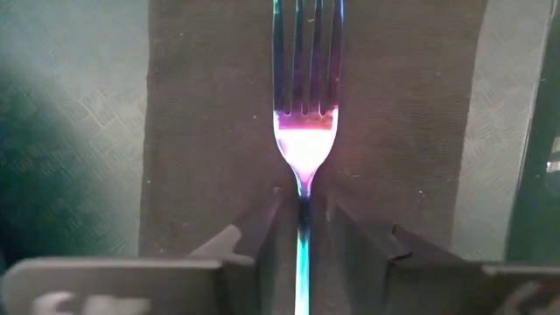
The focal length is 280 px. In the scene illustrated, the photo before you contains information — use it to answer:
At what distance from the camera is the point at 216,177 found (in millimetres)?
107

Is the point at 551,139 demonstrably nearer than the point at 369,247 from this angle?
No

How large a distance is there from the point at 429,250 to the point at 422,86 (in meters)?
0.060

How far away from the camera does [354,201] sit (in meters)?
0.091

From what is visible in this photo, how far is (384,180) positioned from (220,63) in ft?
0.239

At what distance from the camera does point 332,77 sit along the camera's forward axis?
101 mm

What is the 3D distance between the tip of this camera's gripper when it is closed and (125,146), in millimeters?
77

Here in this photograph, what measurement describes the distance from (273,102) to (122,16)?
0.229 feet

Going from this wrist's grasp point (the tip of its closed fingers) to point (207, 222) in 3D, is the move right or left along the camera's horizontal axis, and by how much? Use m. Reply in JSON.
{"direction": "left", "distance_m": 0.038}

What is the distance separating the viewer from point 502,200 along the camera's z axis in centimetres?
9.8

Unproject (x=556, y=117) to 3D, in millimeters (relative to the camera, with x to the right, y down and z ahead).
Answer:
(89, -13, 90)

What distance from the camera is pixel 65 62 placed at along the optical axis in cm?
11.4

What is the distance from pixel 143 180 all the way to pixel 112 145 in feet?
0.065

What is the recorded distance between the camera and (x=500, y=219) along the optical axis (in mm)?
99

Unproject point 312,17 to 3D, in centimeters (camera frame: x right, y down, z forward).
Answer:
(1.2, -5.0, 10.1)

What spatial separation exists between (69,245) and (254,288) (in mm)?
105

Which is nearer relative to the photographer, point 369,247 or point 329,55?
point 369,247

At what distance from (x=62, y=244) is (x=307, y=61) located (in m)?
0.126

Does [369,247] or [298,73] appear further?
[298,73]

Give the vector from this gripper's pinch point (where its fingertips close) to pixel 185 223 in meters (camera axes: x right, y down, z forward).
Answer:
(-0.047, 0.007, 0.000)

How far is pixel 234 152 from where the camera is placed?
4.16 inches

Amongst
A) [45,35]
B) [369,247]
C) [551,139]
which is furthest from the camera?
[45,35]

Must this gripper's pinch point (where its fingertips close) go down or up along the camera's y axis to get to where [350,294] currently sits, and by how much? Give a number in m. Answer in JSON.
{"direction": "down", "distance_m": 0.022}

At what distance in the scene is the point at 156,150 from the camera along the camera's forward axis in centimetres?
11.0

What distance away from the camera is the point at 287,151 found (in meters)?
0.103

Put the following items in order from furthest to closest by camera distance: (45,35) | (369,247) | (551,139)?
(45,35) > (551,139) > (369,247)

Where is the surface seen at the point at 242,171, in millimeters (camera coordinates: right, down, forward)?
(-14, 5, 106)
